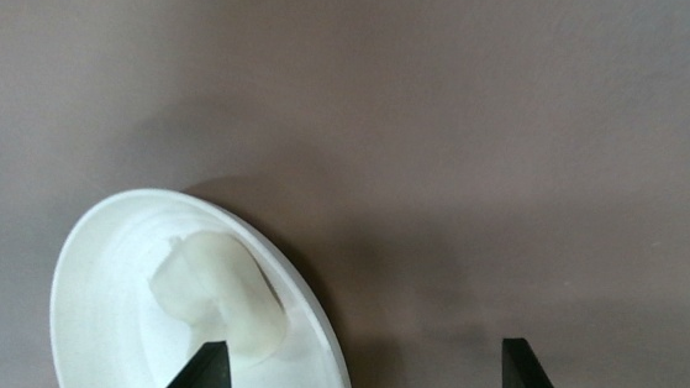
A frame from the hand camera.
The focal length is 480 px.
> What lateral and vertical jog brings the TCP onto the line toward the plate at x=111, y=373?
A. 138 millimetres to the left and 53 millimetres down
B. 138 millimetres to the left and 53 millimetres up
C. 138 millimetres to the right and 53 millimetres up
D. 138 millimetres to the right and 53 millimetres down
A
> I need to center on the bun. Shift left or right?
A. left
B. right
A
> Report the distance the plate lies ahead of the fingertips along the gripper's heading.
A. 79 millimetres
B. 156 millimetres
A
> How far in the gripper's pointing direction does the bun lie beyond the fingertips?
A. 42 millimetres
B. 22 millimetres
A
